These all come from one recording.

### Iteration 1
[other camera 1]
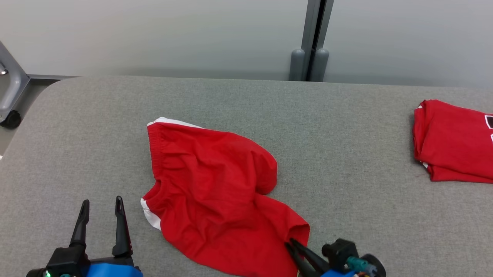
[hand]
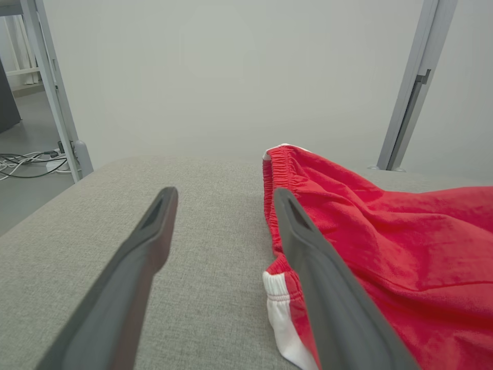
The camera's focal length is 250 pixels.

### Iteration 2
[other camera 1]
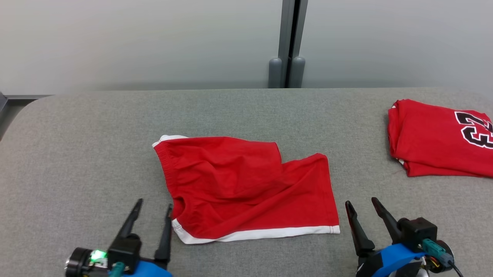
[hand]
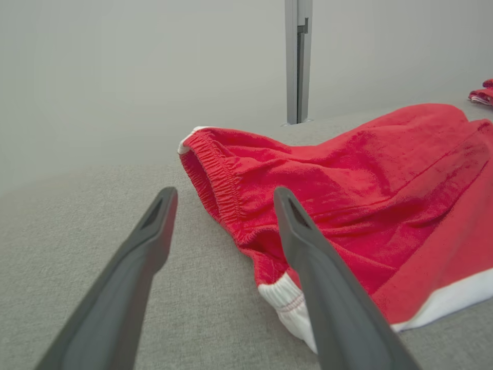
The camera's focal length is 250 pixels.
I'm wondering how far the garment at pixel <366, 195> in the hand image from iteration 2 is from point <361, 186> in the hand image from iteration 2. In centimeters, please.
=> 0.8 centimeters
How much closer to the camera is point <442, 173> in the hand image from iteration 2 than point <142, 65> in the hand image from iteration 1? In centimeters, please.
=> 50.5 centimeters
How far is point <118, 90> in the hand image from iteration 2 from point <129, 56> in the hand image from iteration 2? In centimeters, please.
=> 9.0 centimeters
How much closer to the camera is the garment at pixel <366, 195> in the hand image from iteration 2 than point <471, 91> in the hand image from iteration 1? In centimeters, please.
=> 41.7 centimeters
